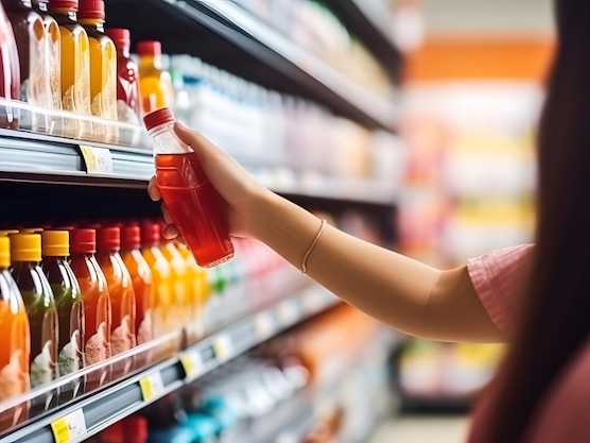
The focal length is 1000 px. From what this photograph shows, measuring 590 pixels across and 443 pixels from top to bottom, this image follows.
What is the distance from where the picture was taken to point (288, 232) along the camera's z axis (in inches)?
72.0

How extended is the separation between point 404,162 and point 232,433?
379 centimetres

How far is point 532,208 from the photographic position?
1119 millimetres

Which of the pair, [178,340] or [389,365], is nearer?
[178,340]

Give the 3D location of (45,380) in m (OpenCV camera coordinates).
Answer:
(-0.39, 0.25, 1.58)

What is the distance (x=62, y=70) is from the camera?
1.70 meters

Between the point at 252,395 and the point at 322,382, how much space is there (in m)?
0.91

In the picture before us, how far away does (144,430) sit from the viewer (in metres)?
2.24

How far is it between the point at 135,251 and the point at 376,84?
11.7 feet

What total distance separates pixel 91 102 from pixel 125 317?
0.41m

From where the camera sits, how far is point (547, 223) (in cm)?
102

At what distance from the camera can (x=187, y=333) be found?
227cm

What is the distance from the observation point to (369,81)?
16.9 ft

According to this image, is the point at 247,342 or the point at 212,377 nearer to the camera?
the point at 247,342

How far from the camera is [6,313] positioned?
1.45 meters

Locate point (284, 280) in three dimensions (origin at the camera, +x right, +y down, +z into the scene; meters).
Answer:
(-0.03, 0.20, 3.40)

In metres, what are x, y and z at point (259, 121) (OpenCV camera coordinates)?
(-0.11, -0.30, 3.01)

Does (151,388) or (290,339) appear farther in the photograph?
(290,339)

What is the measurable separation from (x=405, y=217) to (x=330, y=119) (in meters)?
2.15

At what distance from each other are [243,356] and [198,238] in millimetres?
1890

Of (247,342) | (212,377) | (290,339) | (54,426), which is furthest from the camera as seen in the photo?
(290,339)

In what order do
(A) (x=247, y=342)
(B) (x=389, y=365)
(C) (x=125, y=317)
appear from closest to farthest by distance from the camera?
(C) (x=125, y=317), (A) (x=247, y=342), (B) (x=389, y=365)

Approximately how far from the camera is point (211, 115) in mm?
2514
